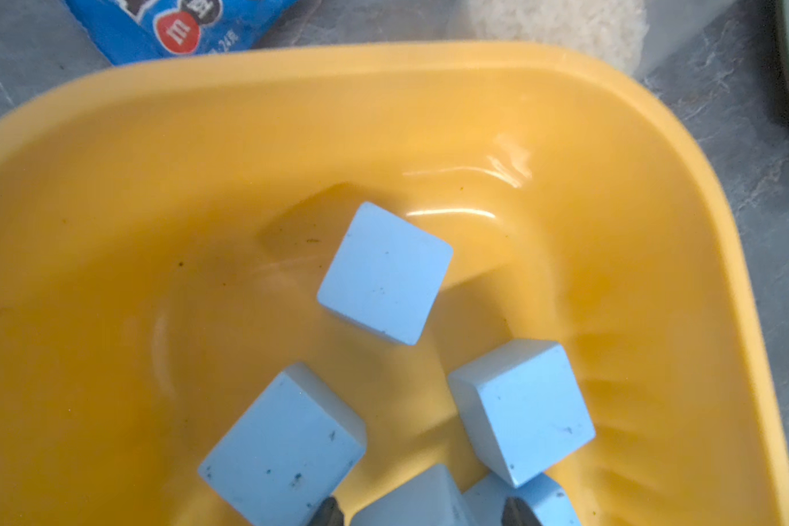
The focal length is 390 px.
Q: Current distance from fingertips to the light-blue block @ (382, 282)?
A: 2.1 inches
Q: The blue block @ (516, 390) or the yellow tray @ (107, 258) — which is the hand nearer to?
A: the blue block
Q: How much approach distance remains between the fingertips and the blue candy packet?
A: 3.2 inches
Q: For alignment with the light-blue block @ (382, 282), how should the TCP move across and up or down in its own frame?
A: 0.4 inches left, 1.7 inches up
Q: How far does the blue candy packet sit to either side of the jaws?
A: 3.2 inches left
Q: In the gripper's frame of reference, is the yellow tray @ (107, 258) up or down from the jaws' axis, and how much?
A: 2.1 inches up
